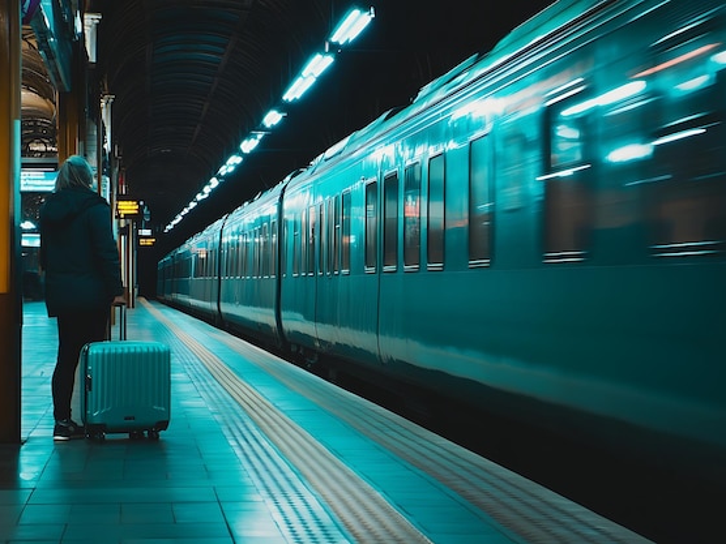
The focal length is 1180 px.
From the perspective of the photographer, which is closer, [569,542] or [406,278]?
[569,542]

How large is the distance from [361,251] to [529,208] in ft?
17.6

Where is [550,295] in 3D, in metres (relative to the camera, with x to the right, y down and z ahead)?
(1.17, 0.15, 7.35)

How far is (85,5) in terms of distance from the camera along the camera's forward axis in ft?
65.6

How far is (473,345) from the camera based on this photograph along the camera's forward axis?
29.0 ft

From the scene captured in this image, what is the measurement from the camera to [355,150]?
1376cm

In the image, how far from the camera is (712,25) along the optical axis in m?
5.49

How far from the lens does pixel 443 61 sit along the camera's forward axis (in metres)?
20.8

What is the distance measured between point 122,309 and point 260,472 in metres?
5.15

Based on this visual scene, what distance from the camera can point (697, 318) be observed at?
547cm

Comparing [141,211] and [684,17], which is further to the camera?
[141,211]

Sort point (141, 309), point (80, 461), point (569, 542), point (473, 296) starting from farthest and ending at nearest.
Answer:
1. point (141, 309)
2. point (473, 296)
3. point (80, 461)
4. point (569, 542)

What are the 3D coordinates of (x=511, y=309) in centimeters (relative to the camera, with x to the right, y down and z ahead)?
(100, 26, 800)

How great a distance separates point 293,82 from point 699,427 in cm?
1533

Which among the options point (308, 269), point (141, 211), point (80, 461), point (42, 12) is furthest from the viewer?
point (141, 211)

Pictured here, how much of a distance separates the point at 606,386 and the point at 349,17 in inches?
361

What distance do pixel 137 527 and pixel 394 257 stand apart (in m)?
6.45

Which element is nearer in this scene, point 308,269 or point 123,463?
point 123,463

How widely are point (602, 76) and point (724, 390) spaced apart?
2220 millimetres

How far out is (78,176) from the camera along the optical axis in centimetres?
824

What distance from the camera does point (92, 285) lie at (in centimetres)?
805

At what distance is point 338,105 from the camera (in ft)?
95.3

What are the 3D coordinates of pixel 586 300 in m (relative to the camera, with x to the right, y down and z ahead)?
(1.28, 0.16, 6.77)
